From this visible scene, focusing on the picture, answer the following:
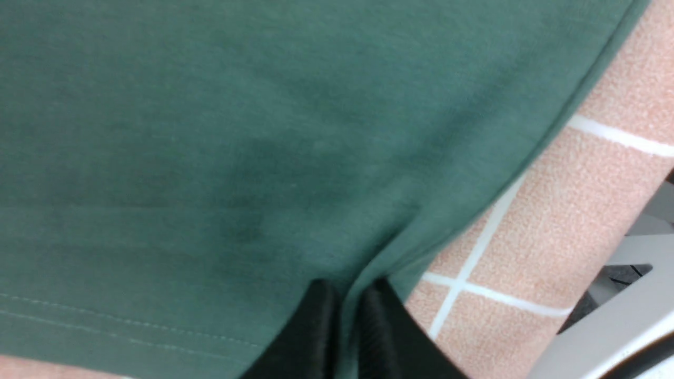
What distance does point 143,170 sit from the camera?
10.4 cm

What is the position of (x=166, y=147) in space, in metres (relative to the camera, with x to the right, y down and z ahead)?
(-0.037, -0.010, 0.101)

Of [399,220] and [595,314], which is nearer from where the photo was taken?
[399,220]

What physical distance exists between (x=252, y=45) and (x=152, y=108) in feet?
0.08

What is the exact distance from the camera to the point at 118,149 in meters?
0.10

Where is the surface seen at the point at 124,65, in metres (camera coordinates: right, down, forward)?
(-0.042, -0.025, 0.093)

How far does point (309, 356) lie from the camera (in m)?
0.08

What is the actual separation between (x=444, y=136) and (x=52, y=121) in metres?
0.08

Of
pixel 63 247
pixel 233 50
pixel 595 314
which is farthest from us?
pixel 595 314

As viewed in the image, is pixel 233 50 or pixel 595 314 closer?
pixel 233 50

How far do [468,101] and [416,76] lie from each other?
0.47 inches

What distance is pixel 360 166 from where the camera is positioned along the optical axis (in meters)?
0.10

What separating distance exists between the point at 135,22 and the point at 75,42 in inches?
0.49

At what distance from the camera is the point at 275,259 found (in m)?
0.11

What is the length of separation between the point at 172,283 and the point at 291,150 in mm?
47

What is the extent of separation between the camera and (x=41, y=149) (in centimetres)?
10.0

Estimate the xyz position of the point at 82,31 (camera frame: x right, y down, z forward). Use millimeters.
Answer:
(-48, -31, 89)

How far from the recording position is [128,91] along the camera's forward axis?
9.5 cm

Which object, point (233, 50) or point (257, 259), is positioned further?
point (257, 259)

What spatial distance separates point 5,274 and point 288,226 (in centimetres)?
6.9

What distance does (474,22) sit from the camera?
90mm

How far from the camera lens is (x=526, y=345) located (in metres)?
0.13

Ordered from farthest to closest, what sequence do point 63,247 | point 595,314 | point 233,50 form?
point 595,314 → point 63,247 → point 233,50
